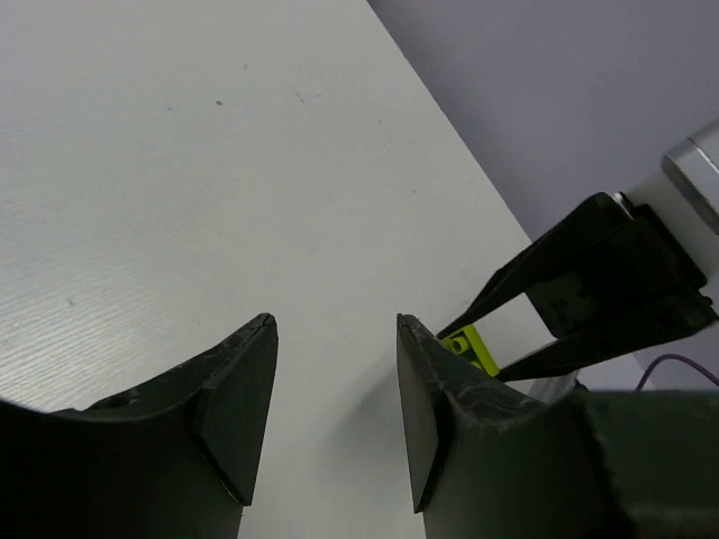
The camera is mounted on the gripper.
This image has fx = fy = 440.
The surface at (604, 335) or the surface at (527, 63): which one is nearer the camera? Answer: surface at (604, 335)
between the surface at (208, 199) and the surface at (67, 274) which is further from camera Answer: surface at (208, 199)
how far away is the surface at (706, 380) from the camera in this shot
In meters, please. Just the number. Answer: 0.709
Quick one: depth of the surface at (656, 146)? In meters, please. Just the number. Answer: 0.616
